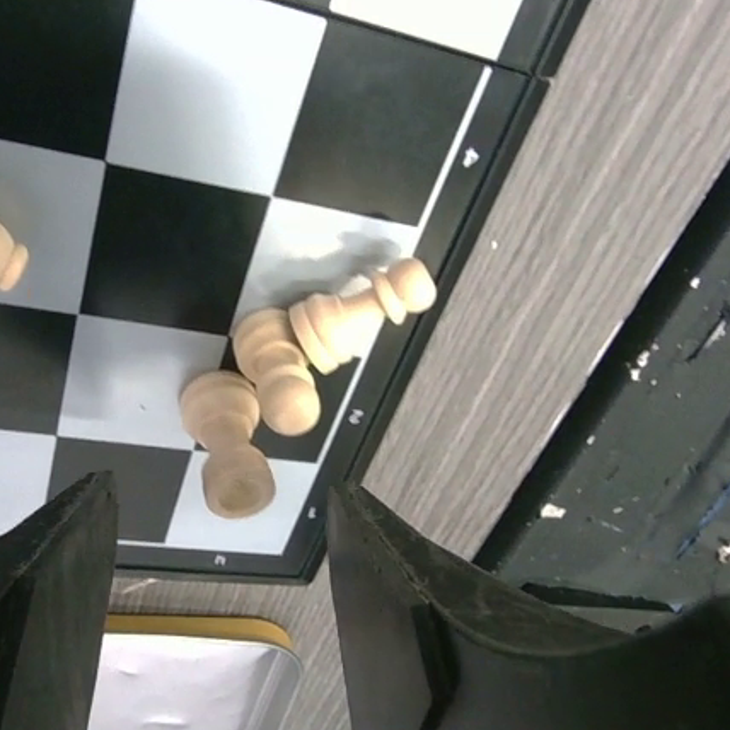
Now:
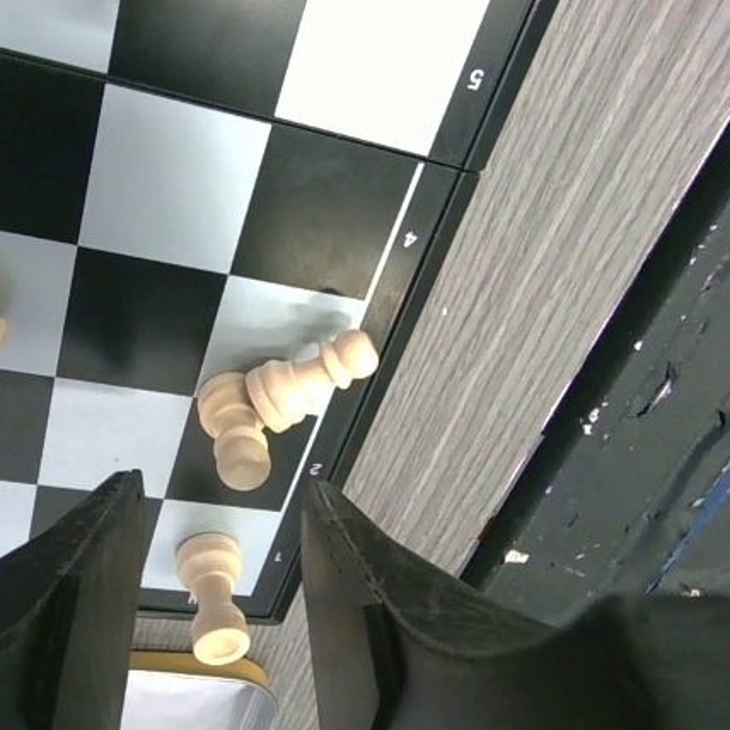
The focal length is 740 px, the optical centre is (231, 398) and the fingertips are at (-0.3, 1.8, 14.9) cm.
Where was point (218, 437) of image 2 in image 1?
[259, 378]
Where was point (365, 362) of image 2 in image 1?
[422, 293]
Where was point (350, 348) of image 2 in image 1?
[405, 279]
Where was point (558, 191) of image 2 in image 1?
[624, 108]
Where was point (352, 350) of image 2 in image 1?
[407, 280]
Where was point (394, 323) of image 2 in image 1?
[448, 253]
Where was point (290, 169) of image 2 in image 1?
[345, 74]
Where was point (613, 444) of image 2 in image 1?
[660, 390]
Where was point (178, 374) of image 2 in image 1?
[212, 311]
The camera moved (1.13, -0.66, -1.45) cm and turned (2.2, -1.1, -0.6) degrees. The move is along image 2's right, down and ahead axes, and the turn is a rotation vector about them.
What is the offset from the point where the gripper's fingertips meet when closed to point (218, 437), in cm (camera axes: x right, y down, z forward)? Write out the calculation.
In image 1: (259, 378)
Lens distortion: small
With the camera's turn undone = (259, 378) rotated by (-2.2, 1.1, 0.6) degrees = (273, 407)
Shift in x = 273 - 218 = 55 px
Pixels from centre = 273 - 231 = 42 px
Depth = (focal length * move right - pixels from centre * move ahead) / shift = (740 * 1.13 - 42 * (-1.45)) / 55 = (836.2 - (-60.9)) / 55 = 897.1 / 55 = 16.3 cm
Right of the camera = (x - centre x) * depth / focal length = (218 - 231) * 16.3 / 740 = -0.3 cm
Down from the camera = (y - centre y) * depth / focal length = (437 - 398) * 16.3 / 740 = 0.9 cm
From the fingertips = (right, down, depth) - fingertips = (-0.3, 0.9, 16.3) - (-0.3, 1.8, 14.9) = (0.0, -0.9, 1.4) cm
Would closing now pinch that exact spot? no
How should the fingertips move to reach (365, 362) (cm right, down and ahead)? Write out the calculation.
In image 1: (422, 293)
Lens distortion: small
With the camera's turn undone = (422, 293) rotated by (-2.2, 1.1, 0.6) degrees = (437, 323)
Shift in x = 437 - 365 = 72 px
Pixels from centre = 437 - 231 = 206 px
Depth = (focal length * move right - pixels from centre * move ahead) / shift = (740 * 1.13 - 206 * (-1.45)) / 72 = (836.2 - (-298.7)) / 72 = 1134.9 / 72 = 15.8 cm
Right of the camera = (x - centre x) * depth / focal length = (365 - 231) * 15.8 / 740 = 2.9 cm
Down from the camera = (y - centre y) * depth / focal length = (362 - 398) * 15.8 / 740 = -0.8 cm
From the fingertips = (right, down, depth) - fingertips = (2.9, -0.8, 15.8) - (-0.3, 1.8, 14.9) = (3.2, -2.6, 0.9) cm
Would closing now pinch that exact spot? no
